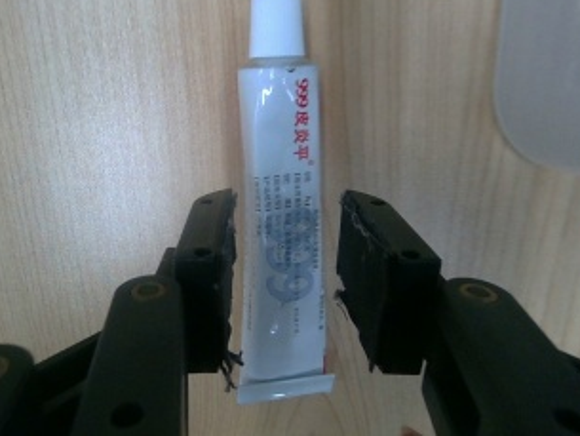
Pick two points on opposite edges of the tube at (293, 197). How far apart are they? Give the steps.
Actual size ≈ 2.2 cm
Opposite edges: (244, 197), (320, 197)
Size in pixels = 320 - 244 = 76 px
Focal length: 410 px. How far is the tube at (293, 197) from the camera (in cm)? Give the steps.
Distance from the camera = focal length * actual size / size in pixels = 410 * 2.2 / 76 = 11.9 cm
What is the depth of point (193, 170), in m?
0.13
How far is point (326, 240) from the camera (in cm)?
13.8
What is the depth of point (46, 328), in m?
0.15
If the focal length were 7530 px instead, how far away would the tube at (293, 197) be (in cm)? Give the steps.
Distance from the camera = focal length * actual size / size in pixels = 7530 * 2.2 / 76 = 218.0 cm
